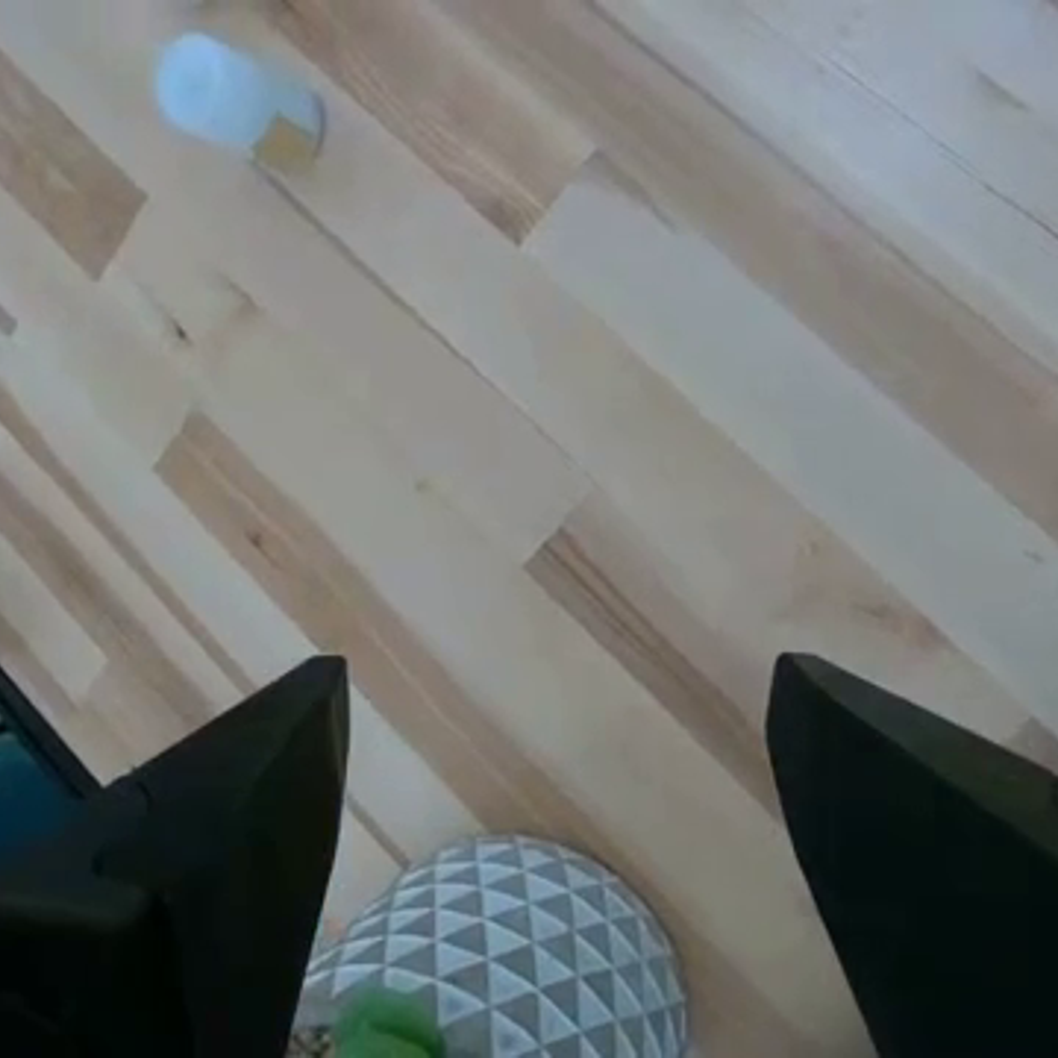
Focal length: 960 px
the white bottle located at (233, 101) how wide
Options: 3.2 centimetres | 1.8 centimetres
3.2 centimetres
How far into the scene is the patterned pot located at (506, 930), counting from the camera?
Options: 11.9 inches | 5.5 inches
11.9 inches
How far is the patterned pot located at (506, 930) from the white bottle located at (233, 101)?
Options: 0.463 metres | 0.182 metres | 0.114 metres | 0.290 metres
0.290 metres
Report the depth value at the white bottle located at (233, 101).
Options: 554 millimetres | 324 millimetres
324 millimetres
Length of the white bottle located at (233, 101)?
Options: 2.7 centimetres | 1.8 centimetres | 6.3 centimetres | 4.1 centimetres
6.3 centimetres
